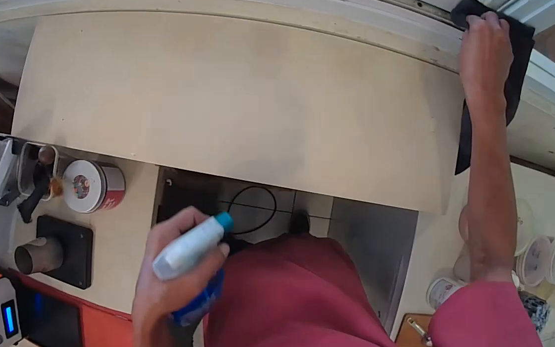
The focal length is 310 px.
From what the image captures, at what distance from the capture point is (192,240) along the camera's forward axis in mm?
289

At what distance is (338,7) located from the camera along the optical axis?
1.376ft

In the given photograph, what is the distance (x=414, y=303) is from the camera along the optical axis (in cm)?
60.4

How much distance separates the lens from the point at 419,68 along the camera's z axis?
44.2cm

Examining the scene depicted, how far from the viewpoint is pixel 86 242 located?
0.514 meters

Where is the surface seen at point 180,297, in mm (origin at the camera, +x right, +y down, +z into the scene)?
(-95, 122, 275)

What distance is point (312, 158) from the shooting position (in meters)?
0.445

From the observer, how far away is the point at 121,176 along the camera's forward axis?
53.3 cm

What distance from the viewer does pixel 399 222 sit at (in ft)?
2.198

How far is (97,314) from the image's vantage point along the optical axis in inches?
20.88
